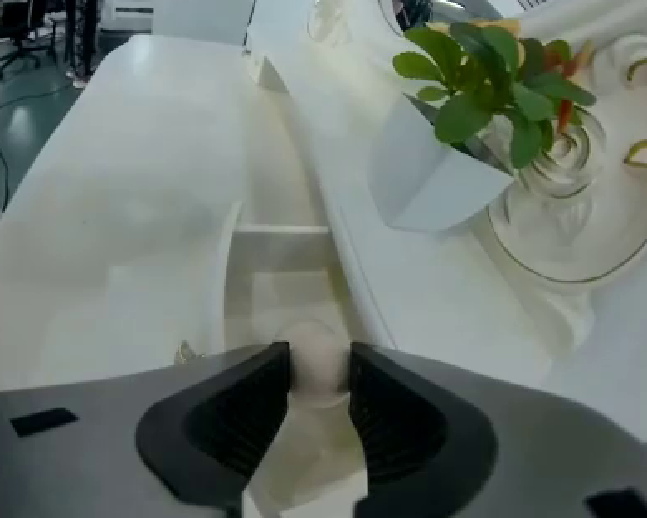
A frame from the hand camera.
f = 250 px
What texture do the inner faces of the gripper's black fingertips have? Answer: ridged
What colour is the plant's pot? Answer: white
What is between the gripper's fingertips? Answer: a pale, rounded object
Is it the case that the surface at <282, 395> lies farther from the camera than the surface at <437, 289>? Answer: nope
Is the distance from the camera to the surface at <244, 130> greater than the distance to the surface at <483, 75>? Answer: yep
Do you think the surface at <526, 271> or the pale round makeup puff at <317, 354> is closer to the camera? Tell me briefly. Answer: The pale round makeup puff at <317, 354>, it seems.
